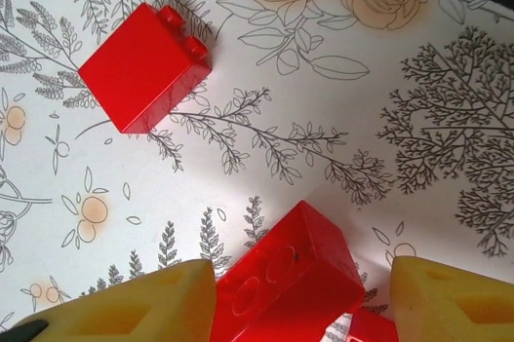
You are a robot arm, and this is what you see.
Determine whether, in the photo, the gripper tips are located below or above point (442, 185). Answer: below
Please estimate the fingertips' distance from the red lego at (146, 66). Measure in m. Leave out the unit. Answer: 0.091
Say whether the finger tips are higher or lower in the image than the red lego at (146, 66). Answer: lower
